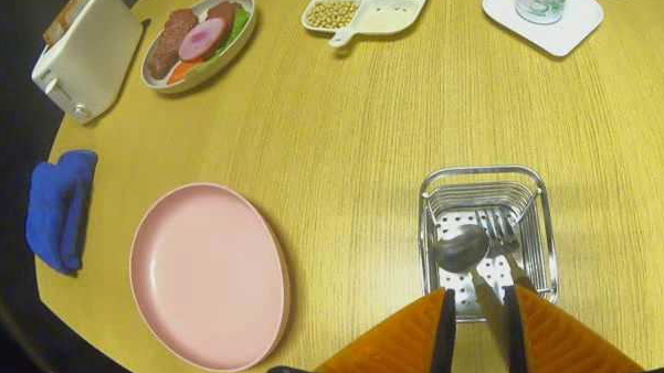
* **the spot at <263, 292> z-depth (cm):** 31.8
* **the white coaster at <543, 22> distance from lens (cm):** 32.3
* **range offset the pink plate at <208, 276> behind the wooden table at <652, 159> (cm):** 10.8
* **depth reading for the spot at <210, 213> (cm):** 36.5
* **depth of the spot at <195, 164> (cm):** 41.3
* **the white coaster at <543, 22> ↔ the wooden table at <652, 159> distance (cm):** 22.3
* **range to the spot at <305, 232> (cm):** 33.7
